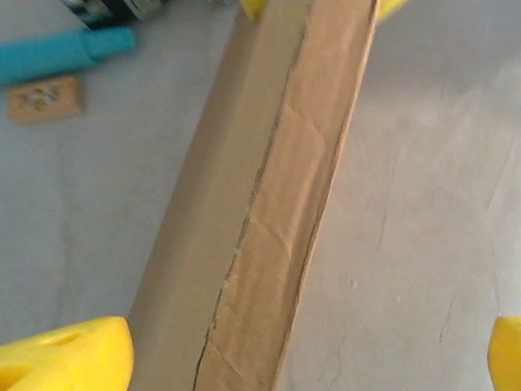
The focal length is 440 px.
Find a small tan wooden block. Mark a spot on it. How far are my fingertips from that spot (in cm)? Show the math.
Where the fingertips would meet: pixel (310, 342), depth ~ 9.3 cm
Small tan wooden block: pixel (54, 98), depth ~ 36.2 cm
Forward = object depth - fingertip depth = 36.2 - 9.3 = 26.9 cm
Right of the fingertips ~ -21.4 cm
Down from the fingertips ~ -10.2 cm
Straight-line distance = sqrt(forward**2 + right**2 + down**2) = sqrt(26.9**2 + (-21.4)**2 + (-10.2)**2) = 35.9 cm
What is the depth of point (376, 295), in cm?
31.2
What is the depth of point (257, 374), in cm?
15.3
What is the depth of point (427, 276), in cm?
31.1
